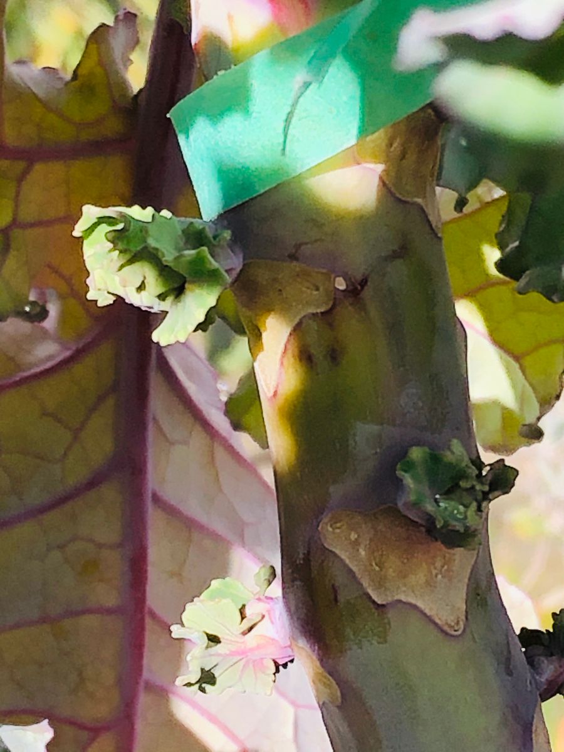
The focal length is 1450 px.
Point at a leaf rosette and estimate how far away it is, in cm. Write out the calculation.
Position in the image: (155, 264)
Edges: (74, 230), (220, 292)
Size in the image = sqrt((220 - 74)^2 + (292 - 230)^2) = 159 px
Actual size: about 2.4 cm
Depth = focal length * actual size / size in the image = 1450 * 2.4 / 159 = 21.9 cm
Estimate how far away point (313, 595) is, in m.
0.241
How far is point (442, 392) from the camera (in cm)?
24.2
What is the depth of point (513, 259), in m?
0.252
